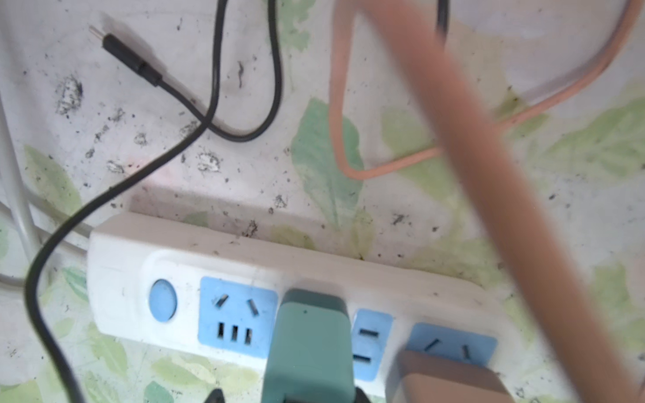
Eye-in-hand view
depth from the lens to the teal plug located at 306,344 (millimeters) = 92
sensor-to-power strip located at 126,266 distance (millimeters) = 116
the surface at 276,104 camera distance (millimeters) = 130
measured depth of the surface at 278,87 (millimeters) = 129
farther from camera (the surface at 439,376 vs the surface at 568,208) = surface at 568,208
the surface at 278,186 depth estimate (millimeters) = 139
